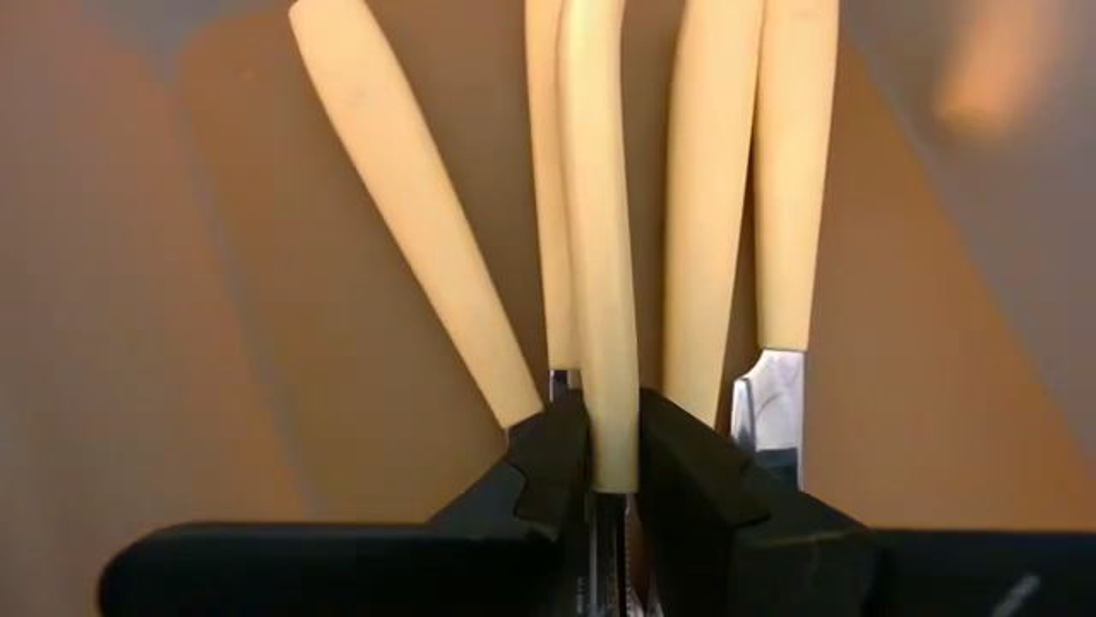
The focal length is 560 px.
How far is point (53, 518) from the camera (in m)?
0.114
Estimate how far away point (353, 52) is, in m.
0.113
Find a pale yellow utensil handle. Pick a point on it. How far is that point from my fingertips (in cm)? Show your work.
Where the fingertips would meet: at (604, 411), depth: about 11.0 cm
Pale yellow utensil handle: at (351, 62), depth: about 11.3 cm
Ahead = object depth - fingertip depth = 11.3 - 11.0 = 0.3 cm
Right of the fingertips: about -5.1 cm
Down from the fingertips: about -7.1 cm
Total distance = sqrt(ahead^2 + right^2 + down^2) = sqrt(0.3^2 + (-5.1)^2 + (-7.1)^2) = 8.7 cm
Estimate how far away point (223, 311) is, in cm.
11.8
